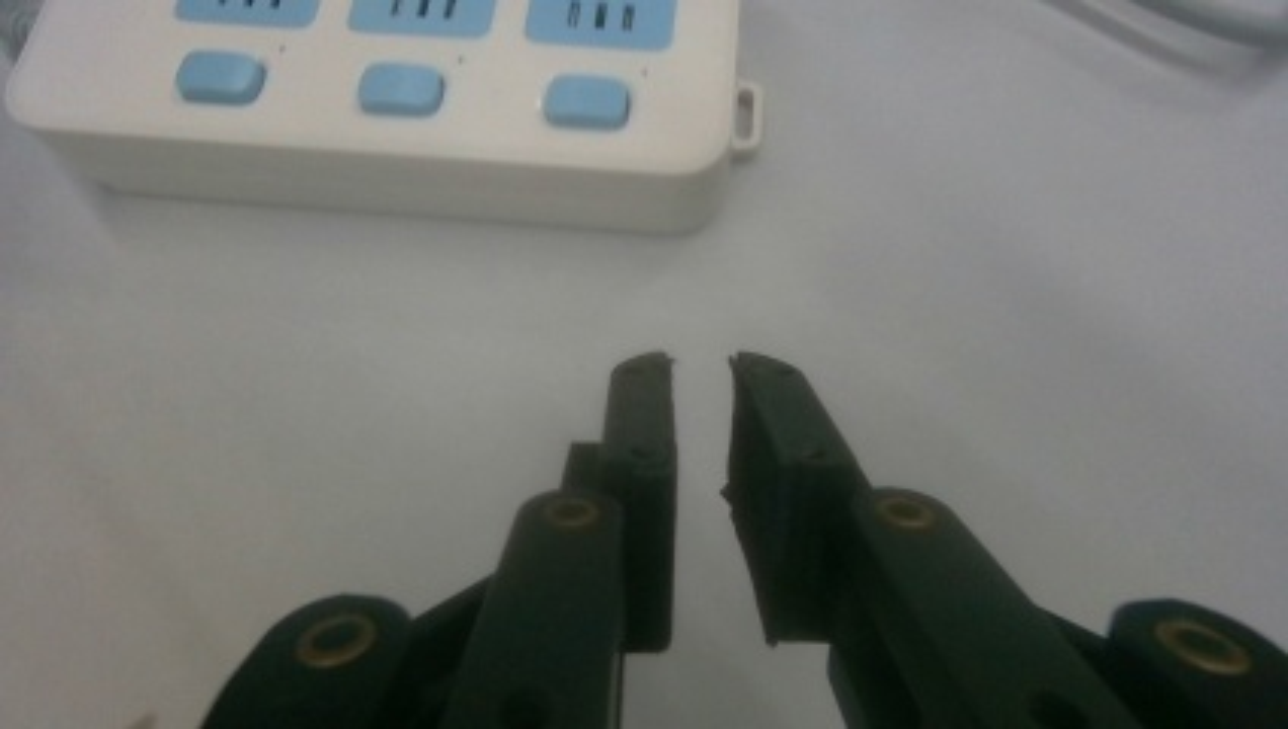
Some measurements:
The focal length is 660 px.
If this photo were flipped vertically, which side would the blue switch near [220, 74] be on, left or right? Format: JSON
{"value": "left"}
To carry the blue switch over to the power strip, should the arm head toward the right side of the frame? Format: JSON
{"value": "yes"}
